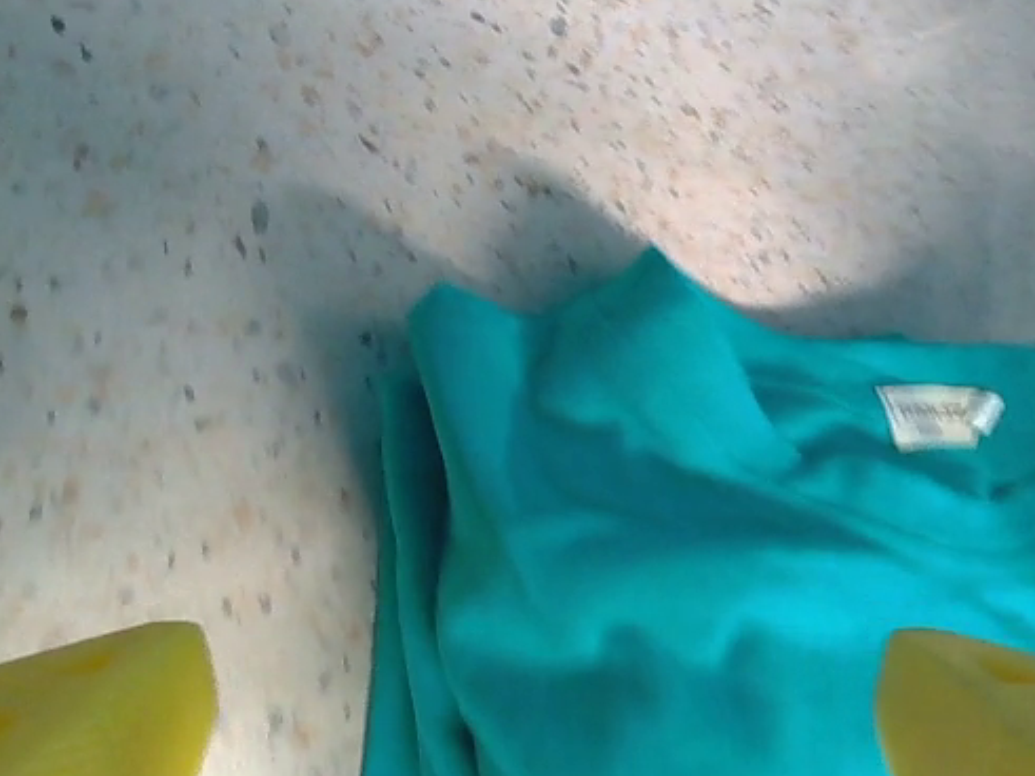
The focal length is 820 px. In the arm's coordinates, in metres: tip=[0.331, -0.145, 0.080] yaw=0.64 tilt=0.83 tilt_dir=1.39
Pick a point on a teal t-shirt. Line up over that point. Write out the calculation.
Teal t-shirt: pixel (665, 532)
Going straight down, the gripper lands at: (304, 573)
Error right in the picture ≈ 0.046 m
Error up in the picture ≈ 0.008 m
Picture right, in the arm's axes = (cos(yaw), sin(yaw)) = (cos(0.64), sin(0.64)) = (0.802, 0.597)
Picture up, in the arm's axes = (-sin(yaw), cos(yaw)) = (-0.597, 0.802)
Move = error right × picture right + error up × picture up = 0.046 × (0.802, 0.597) + 0.008 × (-0.597, 0.802) = (0.032, 0.034) m
New position = tip + move = (0.331, -0.145) + (0.032, 0.034) = (0.363, -0.111) m
Distance to move = √(0.032² + 0.034²) = 0.047 m
Lined up before moving (within 0.02 m)? 0.047 ≥ 0.02, so no
